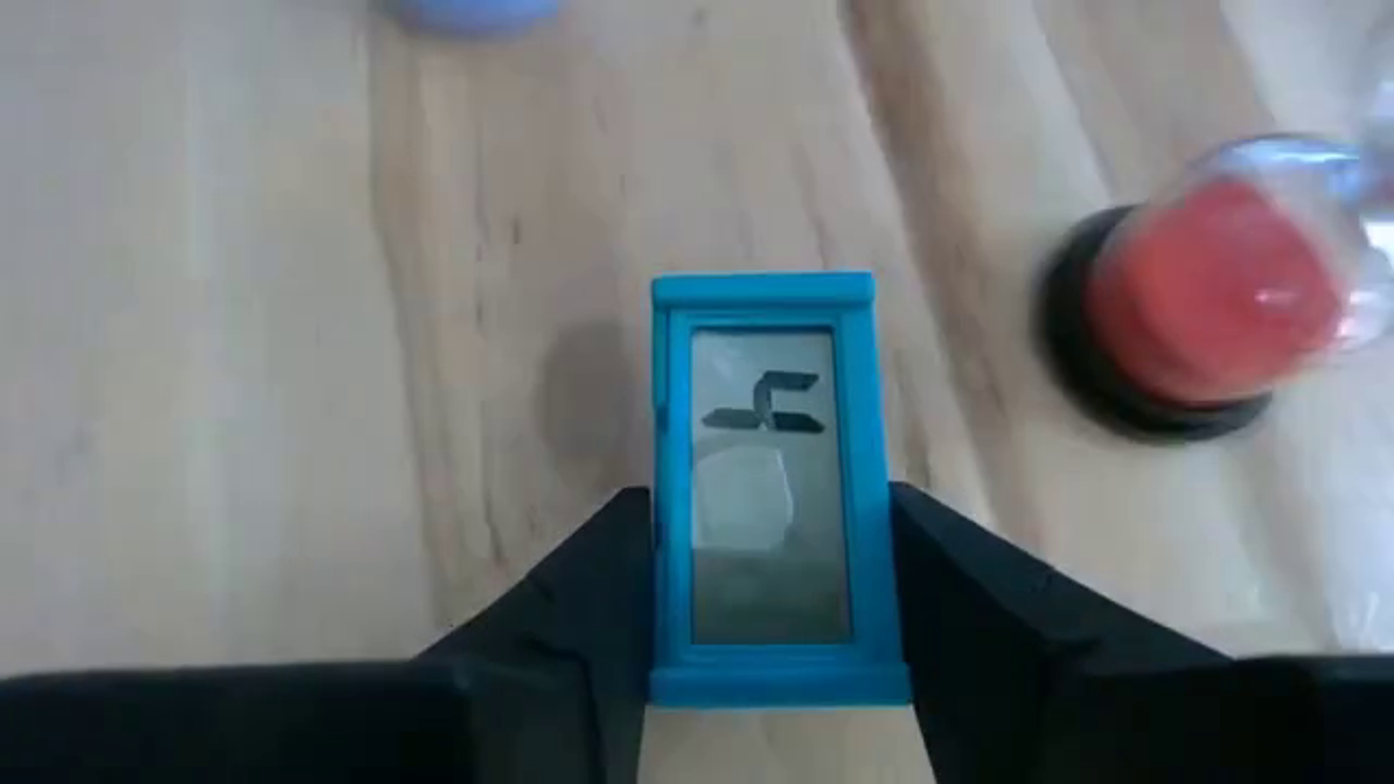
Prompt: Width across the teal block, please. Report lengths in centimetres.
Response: 3.2

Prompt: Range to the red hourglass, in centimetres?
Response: 10.4

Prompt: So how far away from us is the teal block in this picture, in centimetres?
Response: 10.2

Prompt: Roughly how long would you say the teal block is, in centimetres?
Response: 6.1

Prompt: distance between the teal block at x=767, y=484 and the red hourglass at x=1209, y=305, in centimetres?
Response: 7.1

